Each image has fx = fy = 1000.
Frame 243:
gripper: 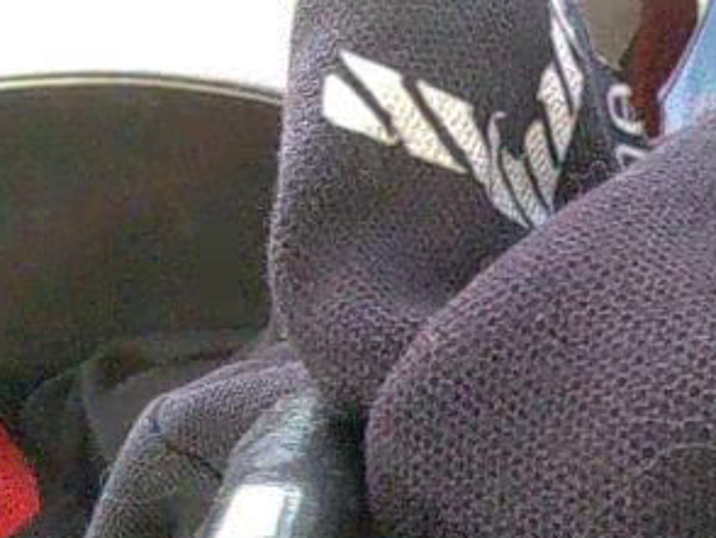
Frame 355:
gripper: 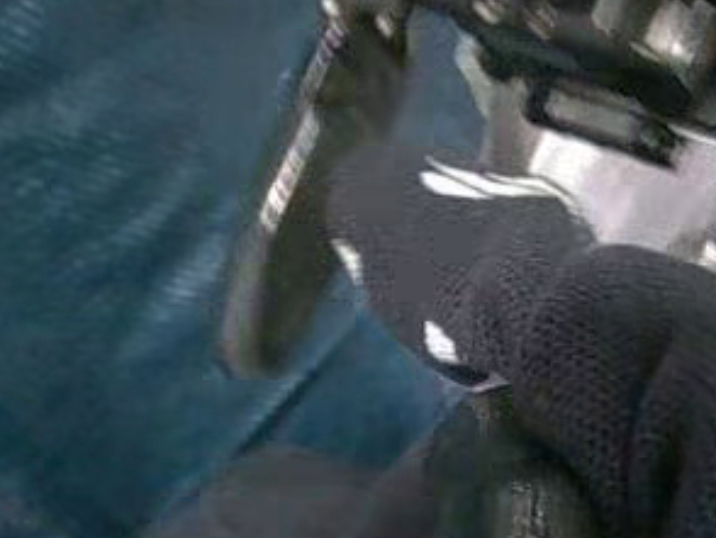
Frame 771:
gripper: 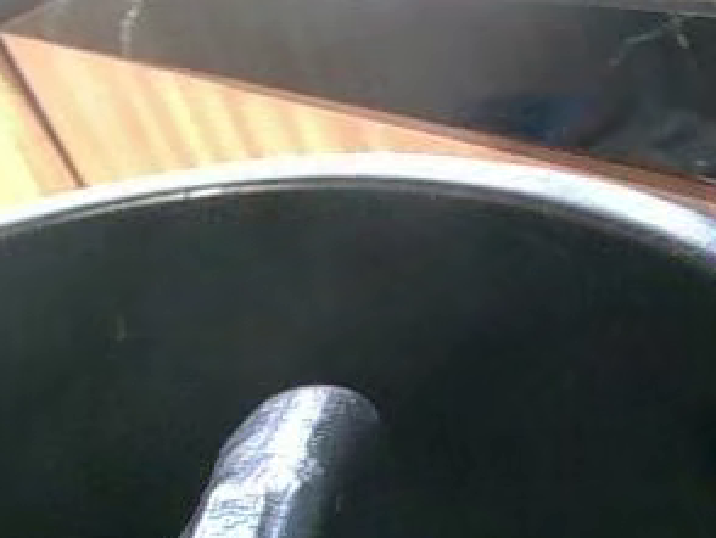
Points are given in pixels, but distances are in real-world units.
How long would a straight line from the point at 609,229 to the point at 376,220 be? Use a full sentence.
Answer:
The real-world distance between the point at 609,229 and the point at 376,220 is approximately 5.6 cm.
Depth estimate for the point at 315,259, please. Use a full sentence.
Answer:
Relative to the camera, the point at 315,259 sits at a depth of 21.5 cm.
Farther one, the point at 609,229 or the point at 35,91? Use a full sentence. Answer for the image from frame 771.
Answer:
Checking the point at 609,229 against the point at 35,91, the farther from the camera turns out to be the point at 35,91.
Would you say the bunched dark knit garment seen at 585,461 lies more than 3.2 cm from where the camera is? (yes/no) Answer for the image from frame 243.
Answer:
Yes.
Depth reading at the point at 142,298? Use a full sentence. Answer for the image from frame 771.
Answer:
The z-distance from the camera to the point at 142,298 is 24.1 cm.
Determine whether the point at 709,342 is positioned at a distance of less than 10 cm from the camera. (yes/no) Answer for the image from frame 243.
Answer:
Yes.
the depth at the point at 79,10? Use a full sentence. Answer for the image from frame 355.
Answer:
The distance from the camera to the point at 79,10 is 24.4 cm.
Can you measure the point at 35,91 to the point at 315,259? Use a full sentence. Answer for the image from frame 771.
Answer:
The actual distance between the point at 35,91 and the point at 315,259 is close to 96.2 cm.
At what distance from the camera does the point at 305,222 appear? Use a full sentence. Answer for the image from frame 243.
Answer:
The z-distance from the camera to the point at 305,222 is 8.4 cm.
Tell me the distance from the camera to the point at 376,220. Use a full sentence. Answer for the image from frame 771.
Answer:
The camera depth at the point at 376,220 is 19.9 cm.
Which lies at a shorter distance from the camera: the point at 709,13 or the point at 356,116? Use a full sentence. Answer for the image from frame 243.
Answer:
Out of the point at 709,13 and the point at 356,116, closest to the camera is the point at 356,116.
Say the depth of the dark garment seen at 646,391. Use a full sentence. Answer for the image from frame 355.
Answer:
The distance from the camera to the dark garment seen at 646,391 is 6.9 cm.
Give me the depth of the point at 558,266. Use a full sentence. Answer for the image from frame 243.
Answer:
In camera coordinates, the point at 558,266 has a depth of 7.4 cm.
